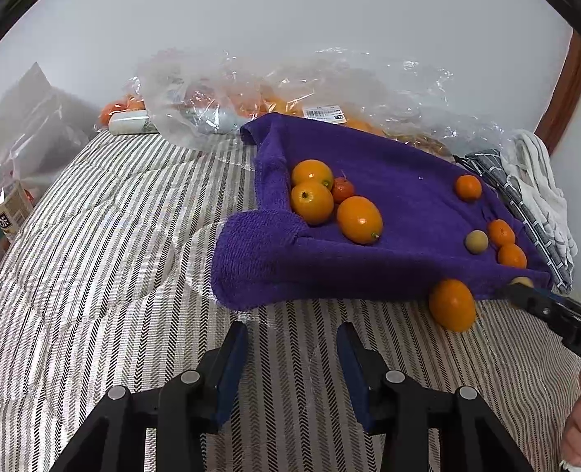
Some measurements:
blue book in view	no
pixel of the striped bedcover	[89, 266]
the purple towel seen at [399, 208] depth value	234 mm
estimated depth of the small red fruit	204 mm
